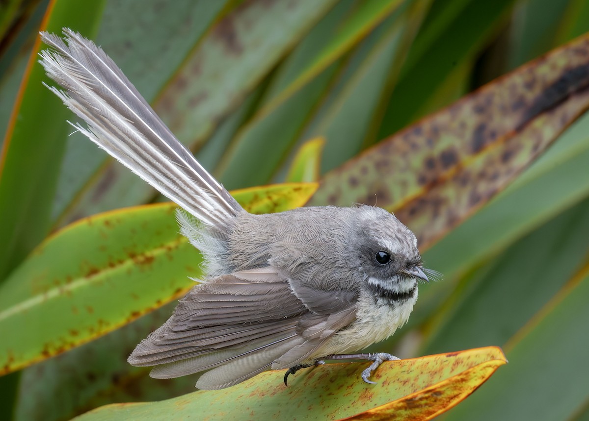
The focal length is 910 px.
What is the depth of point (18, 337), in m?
0.26
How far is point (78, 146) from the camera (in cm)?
34.2
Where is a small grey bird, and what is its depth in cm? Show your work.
Pixel: (245, 252)
Endpoints: (39, 61), (378, 363)
Size in pixels = √((378 - 39)² + (363 - 61)²) = 454 px
Physical size ≈ 14.1 cm
Distance from the camera = focal length · physical size / size in pixels = 910 · 14.1 / 454 = 28.3 cm
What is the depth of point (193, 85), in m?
0.35
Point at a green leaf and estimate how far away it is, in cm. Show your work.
Pixel: (307, 161)
Endpoints: (296, 182), (320, 137)
Size in pixels = √((320 - 296)² + (182 - 137)²) = 51 px
Physical size ≈ 1.8 cm
Distance from the camera = focal length · physical size / size in pixels = 910 · 1.8 / 51 = 32.1 cm
